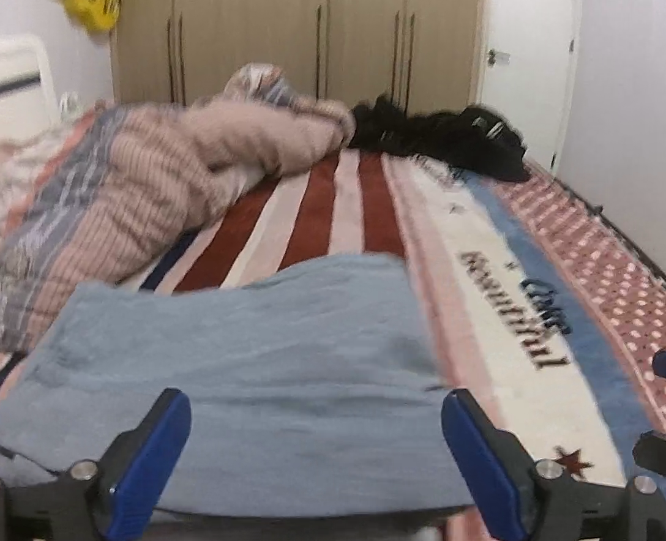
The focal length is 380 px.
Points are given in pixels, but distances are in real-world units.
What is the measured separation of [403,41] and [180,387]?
2114 millimetres

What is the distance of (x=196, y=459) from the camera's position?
5.87 inches

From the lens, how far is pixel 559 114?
96.45 inches

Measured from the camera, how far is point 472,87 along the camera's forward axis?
1899 millimetres

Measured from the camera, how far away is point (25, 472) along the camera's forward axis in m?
0.122

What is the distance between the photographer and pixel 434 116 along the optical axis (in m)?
1.105

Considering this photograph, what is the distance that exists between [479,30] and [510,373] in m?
2.077

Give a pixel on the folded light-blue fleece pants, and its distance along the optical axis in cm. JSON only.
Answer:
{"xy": [253, 369], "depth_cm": 19.2}

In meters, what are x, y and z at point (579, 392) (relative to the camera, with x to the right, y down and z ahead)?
(0.303, 0.143, 0.367)

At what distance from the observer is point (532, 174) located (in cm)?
109.6

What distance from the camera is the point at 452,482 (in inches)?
5.38

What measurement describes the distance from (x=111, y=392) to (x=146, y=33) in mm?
2289

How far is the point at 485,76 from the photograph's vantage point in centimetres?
234.8

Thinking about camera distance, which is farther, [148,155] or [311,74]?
[311,74]

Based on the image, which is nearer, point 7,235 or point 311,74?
point 7,235

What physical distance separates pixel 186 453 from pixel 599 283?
2.322 feet

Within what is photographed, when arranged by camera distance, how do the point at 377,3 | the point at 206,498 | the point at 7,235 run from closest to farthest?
the point at 206,498, the point at 7,235, the point at 377,3

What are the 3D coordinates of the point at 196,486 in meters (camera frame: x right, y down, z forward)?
(-0.060, 0.096, 0.140)
